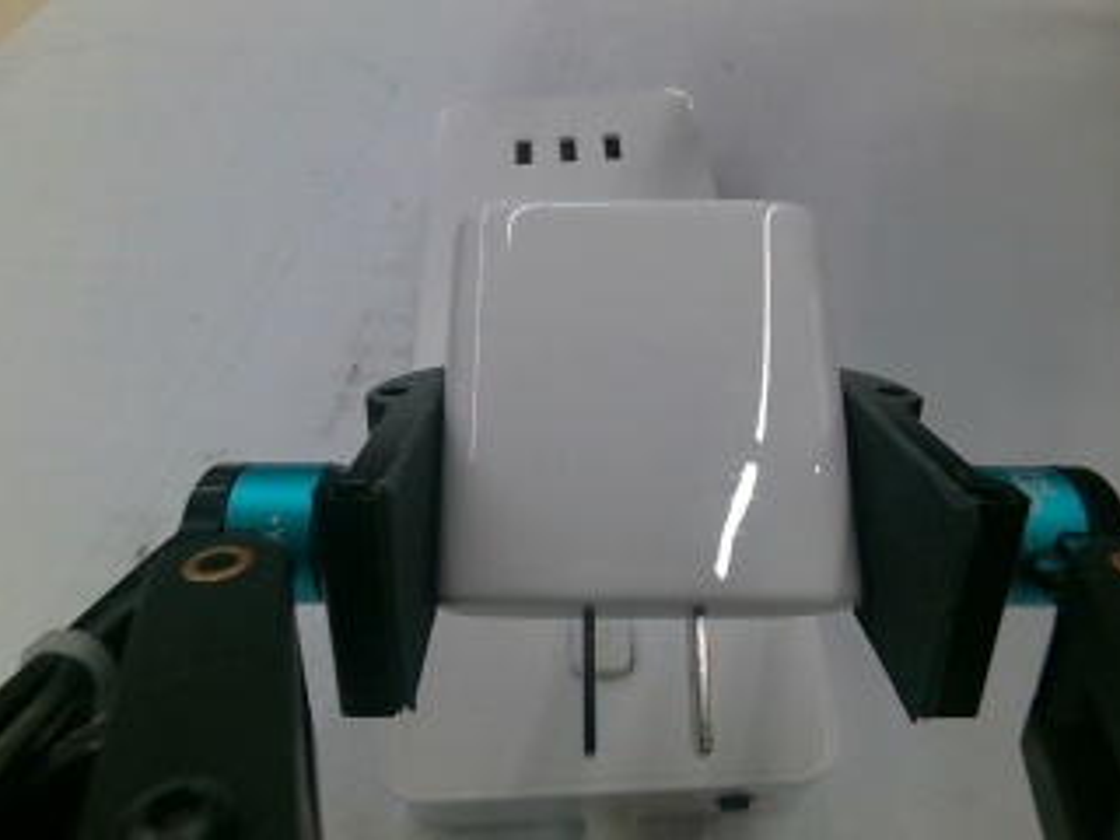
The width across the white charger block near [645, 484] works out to 5 centimetres.
